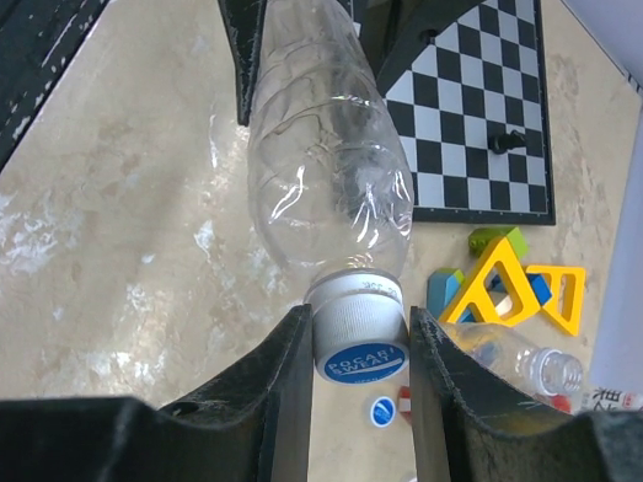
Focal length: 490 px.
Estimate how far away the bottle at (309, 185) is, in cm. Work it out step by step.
Real size ≈ 5.9 cm
Edges: (248, 185), (411, 185)
Size in the image = 411 - 248 = 163 px
Distance = focal length × real size / size in the image = 490 × 5.9 / 163 = 17.7 cm
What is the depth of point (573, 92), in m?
0.703
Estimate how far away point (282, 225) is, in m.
0.165
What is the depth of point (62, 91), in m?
0.344
